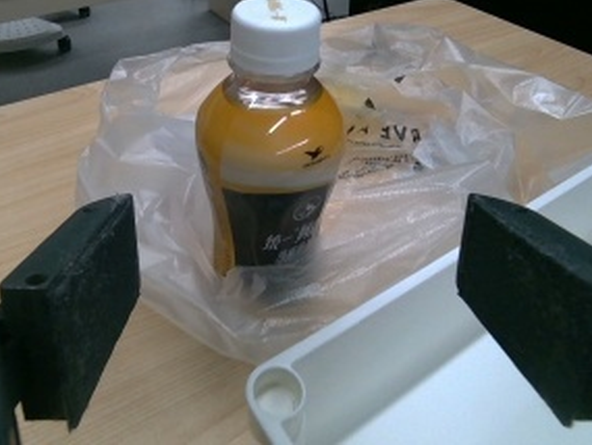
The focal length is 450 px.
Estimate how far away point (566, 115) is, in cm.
28.6
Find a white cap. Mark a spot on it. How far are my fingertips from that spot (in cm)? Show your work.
Where the fingertips would meet: at (290, 225), depth ≈ 11.4 cm
White cap: at (275, 19), depth ≈ 14.2 cm
Forward = object depth - fingertip depth = 14.2 - 11.4 = 2.8 cm
Right of the fingertips ≈ -0.2 cm
Down from the fingertips ≈ -6.3 cm
Straight-line distance = sqrt(forward^2 + right^2 + down^2) = sqrt(2.8^2 + (-0.2)^2 + (-6.3)^2) = 6.9 cm
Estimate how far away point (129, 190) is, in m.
0.213
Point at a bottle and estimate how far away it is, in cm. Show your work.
Pixel: (268, 117)
Edges: (196, 142), (342, 121)
Size in the image = sqrt((342 - 196)^2 + (142 - 121)^2) = 148 px
Actual size ≈ 5.4 cm
Distance from the camera = focal length * actual size / size in the image = 450 * 5.4 / 148 = 16.4 cm
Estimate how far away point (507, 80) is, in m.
0.309
